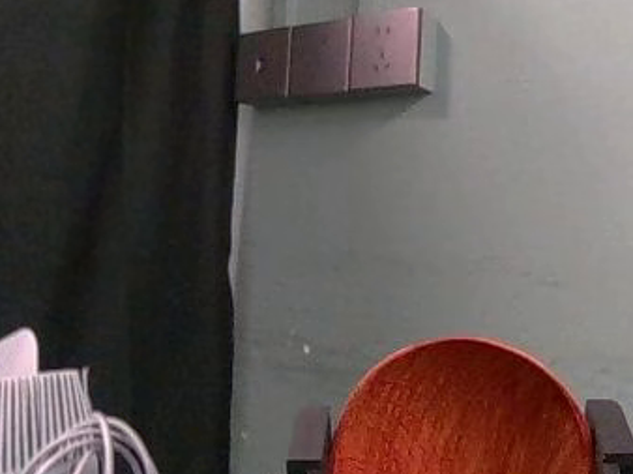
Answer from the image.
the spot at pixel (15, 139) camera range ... 0.809 m
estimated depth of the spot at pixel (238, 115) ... 0.923 m
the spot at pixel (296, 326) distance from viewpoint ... 0.888 m
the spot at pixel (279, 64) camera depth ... 0.857 m
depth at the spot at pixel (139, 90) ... 0.878 m
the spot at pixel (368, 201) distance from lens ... 0.829 m
